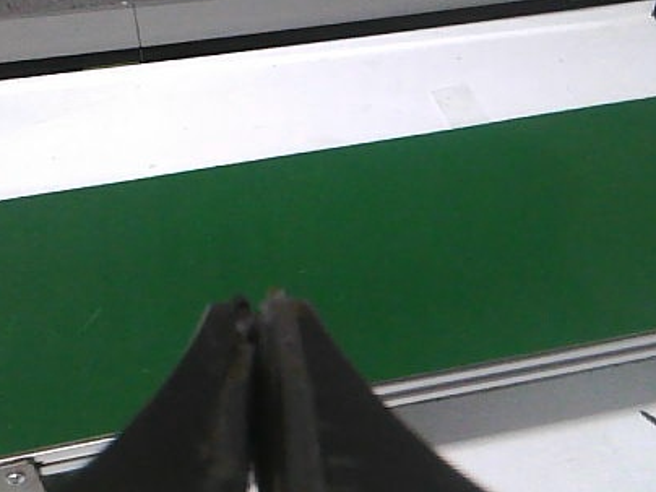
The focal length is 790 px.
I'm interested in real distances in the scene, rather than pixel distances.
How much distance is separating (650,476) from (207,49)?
41.7cm

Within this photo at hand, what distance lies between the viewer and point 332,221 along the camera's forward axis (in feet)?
1.367

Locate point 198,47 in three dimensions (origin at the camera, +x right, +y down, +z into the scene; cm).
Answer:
(-10.2, -15.6, 61.3)

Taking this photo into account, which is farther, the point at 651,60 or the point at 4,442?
the point at 651,60

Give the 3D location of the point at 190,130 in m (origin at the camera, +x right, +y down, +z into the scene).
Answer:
(-0.097, -0.082, 0.556)

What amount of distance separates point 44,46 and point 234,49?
0.147 meters

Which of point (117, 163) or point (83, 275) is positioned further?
point (117, 163)

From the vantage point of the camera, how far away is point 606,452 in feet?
1.379

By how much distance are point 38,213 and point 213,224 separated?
0.094 metres

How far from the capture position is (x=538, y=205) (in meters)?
0.428

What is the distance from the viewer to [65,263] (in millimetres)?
393

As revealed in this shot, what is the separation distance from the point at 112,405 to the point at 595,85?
42.9 centimetres

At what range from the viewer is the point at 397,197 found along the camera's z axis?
43.0 cm

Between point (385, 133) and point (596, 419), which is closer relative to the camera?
point (596, 419)

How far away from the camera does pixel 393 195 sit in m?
0.430

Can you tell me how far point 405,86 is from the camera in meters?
0.594

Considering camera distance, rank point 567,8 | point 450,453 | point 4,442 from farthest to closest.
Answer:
point 567,8, point 450,453, point 4,442

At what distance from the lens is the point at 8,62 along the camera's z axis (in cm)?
58.5

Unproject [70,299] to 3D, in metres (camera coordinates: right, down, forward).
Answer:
(-0.124, 0.026, 0.380)

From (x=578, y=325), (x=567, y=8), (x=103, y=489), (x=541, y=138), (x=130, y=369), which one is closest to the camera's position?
(x=103, y=489)

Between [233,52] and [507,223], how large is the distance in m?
0.292

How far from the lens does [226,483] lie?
0.239ft

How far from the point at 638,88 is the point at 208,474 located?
593 mm
